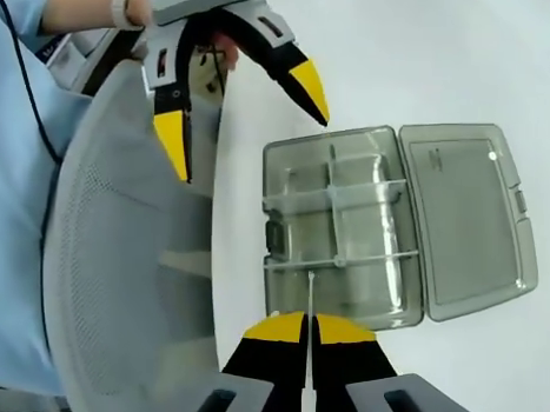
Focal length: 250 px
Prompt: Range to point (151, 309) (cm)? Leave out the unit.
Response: 24.7

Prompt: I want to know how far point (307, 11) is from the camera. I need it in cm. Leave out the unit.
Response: 34.0

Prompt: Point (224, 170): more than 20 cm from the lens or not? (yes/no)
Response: yes

